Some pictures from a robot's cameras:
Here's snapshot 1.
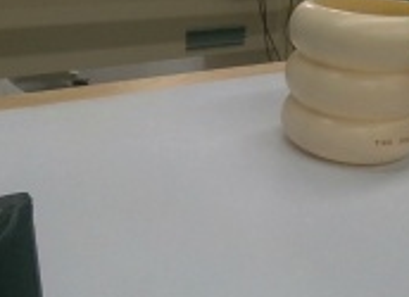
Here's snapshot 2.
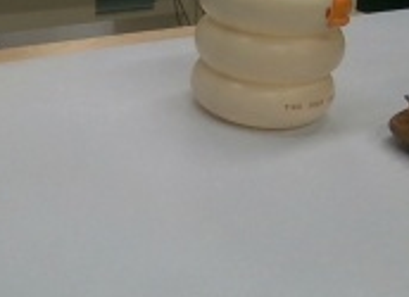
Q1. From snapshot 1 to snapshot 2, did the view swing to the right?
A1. yes

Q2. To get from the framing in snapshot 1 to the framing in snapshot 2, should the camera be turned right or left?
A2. right

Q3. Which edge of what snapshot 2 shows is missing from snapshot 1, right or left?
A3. right

